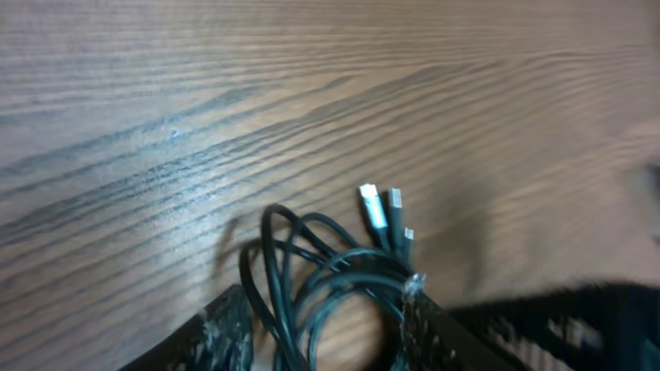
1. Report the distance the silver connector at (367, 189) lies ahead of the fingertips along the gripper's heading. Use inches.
4.9 inches
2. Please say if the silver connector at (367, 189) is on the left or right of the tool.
Right
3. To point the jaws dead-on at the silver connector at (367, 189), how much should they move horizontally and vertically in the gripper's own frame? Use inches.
1.0 inches to the right, 1.0 inches down
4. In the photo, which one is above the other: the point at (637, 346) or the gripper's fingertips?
The gripper's fingertips
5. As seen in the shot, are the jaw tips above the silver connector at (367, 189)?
No
